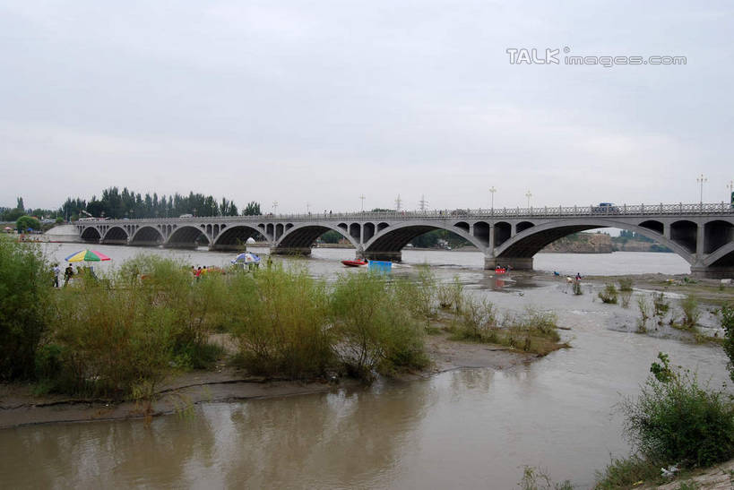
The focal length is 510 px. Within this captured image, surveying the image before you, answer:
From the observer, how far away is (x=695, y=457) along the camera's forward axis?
355 inches

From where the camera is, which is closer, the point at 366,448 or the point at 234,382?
the point at 366,448

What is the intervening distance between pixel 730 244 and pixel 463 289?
85.7ft

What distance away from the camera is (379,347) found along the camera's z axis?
1561 cm

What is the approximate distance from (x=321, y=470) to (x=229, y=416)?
3692mm

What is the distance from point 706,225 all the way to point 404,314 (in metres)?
47.9

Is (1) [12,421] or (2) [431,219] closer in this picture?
(1) [12,421]

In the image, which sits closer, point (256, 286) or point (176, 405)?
point (176, 405)

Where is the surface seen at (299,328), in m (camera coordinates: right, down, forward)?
(-1.95, 2.42, 14.66)

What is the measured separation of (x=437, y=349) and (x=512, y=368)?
9.97 feet

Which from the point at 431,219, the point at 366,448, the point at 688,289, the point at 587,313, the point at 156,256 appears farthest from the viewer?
the point at 431,219

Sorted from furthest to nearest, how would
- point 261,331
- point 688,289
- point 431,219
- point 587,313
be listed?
point 431,219 → point 688,289 → point 587,313 → point 261,331

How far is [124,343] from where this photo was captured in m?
12.2

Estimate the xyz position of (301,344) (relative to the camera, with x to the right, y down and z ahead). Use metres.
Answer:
(-1.93, 2.93, 14.90)

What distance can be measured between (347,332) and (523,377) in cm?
636

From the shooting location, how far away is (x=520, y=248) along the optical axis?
69.9m

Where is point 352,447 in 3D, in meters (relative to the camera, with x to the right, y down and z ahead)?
(-0.33, 4.61, 11.51)

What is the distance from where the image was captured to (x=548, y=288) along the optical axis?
46.9 m

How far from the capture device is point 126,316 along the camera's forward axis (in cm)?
1226

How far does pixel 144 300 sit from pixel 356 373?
21.6 feet

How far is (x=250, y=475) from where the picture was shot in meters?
10.1

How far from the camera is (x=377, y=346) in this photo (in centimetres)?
1558

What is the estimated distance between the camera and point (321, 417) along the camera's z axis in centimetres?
1307
